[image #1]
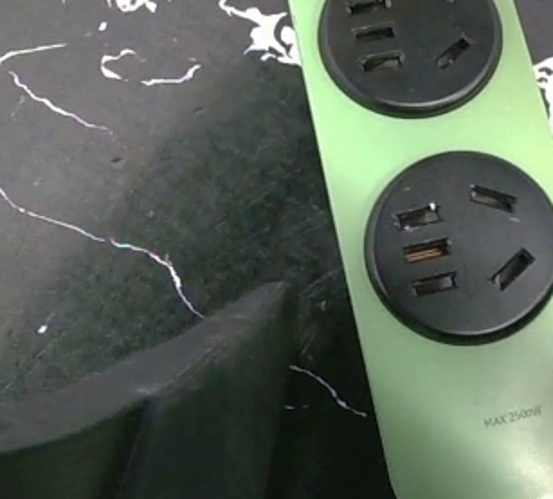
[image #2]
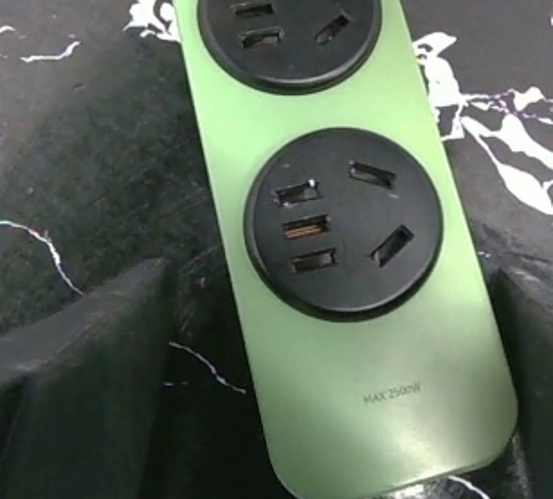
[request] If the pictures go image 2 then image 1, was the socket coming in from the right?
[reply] No
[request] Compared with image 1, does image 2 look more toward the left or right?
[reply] Right
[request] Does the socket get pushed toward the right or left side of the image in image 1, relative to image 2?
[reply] Right
